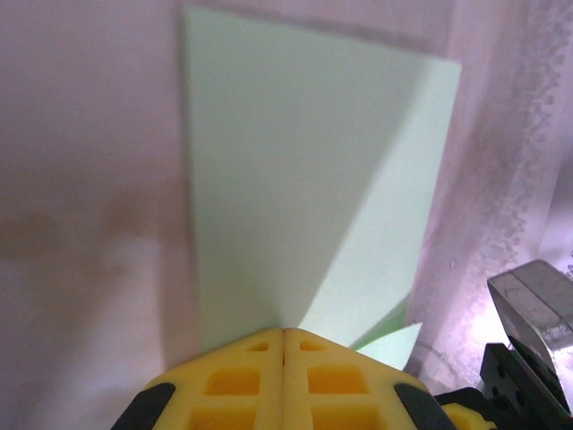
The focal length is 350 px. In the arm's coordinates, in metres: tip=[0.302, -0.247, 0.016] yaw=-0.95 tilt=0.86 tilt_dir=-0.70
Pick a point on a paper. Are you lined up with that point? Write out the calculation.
Paper: at (319, 129)
Where the gripper would land if lowered vertically: (274, 341)
Gap right in the image ~ 0.015 m
Gap up in the image ~ 0.056 m
Image right, in the arm's axes = (cos(yaw), sin(yaw)) = (cos(-0.95), sin(-0.95)) = (0.582, -0.813)
Image up, in the arm's axes = (-sin(yaw), cos(yaw)) = (0.813, 0.582)
Move = gap right * image right + gap up * image up = 0.015 * (0.582, -0.813) + 0.056 * (0.813, 0.582) = (0.054, 0.020) m
Target = tip + move = (0.302, -0.247) + (0.054, 0.020) = (0.356, -0.227) m
Distance to move = sqrt(0.054**2 + 0.020**2) = 0.058 m
Lined up (within 0.02 m)? 0.058 >= 0.02, so no
